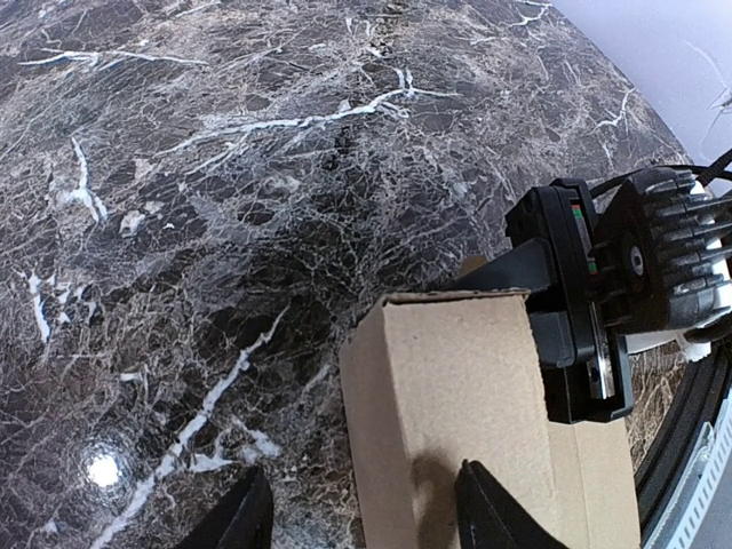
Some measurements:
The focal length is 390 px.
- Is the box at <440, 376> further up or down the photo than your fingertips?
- up
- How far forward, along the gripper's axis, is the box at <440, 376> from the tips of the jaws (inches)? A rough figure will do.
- 1 inch
